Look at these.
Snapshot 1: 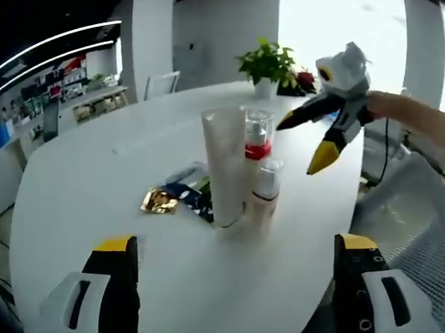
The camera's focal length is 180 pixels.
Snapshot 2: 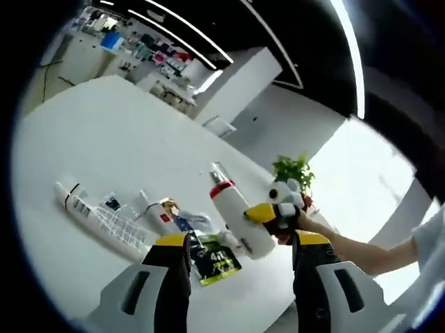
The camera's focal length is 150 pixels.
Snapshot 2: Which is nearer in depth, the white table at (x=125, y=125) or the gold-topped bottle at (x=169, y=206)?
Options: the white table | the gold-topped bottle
the gold-topped bottle

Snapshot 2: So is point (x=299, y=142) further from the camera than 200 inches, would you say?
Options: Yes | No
No

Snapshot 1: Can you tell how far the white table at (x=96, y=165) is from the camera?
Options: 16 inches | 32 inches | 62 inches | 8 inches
16 inches

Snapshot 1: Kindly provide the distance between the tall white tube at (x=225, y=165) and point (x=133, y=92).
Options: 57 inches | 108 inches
108 inches

